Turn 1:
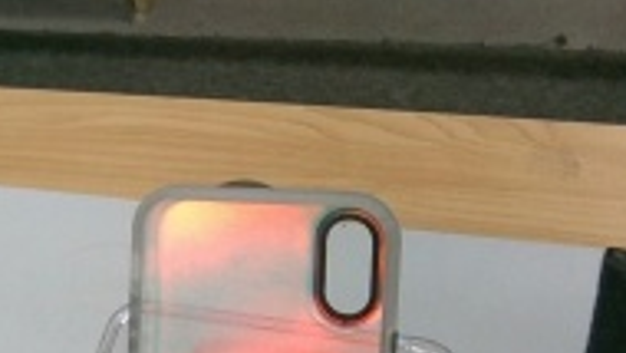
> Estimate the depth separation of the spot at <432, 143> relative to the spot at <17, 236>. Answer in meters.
0.062 m
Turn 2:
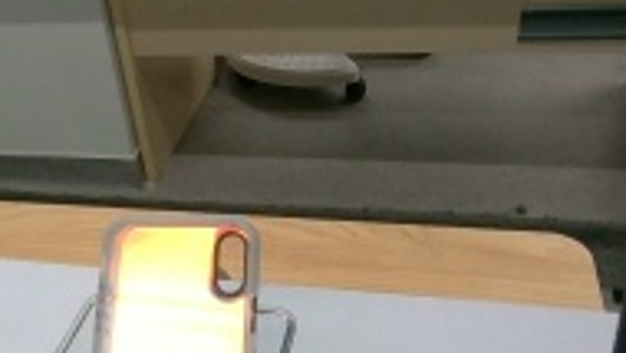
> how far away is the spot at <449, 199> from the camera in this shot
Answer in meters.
1.606 m
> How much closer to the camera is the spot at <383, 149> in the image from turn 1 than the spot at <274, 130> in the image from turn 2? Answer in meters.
1.526 m
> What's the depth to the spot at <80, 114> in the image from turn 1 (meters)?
0.409 m
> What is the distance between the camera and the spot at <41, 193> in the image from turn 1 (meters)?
0.338 m
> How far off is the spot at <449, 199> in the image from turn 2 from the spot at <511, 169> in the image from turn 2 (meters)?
0.186 m
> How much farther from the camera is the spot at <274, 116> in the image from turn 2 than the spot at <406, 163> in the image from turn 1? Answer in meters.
1.592 m
